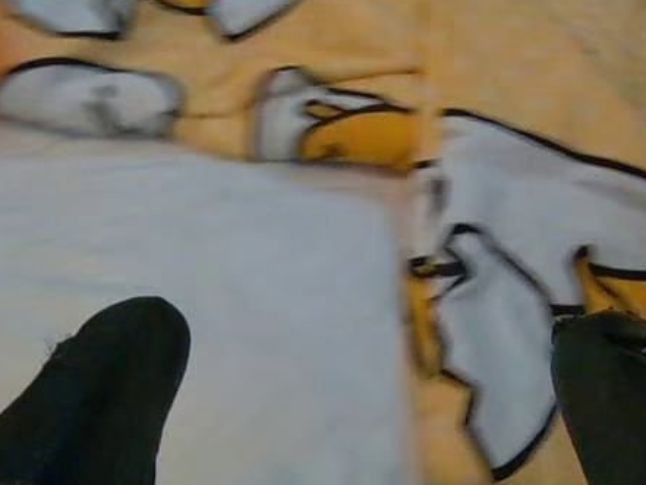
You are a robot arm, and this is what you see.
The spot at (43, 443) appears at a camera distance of 6.0 cm.
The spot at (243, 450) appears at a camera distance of 26.0 cm.
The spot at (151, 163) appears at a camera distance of 38.7 cm.
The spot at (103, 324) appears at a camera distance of 8.8 cm.
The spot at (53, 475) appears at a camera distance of 5.9 cm.
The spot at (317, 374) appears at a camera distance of 28.7 cm.
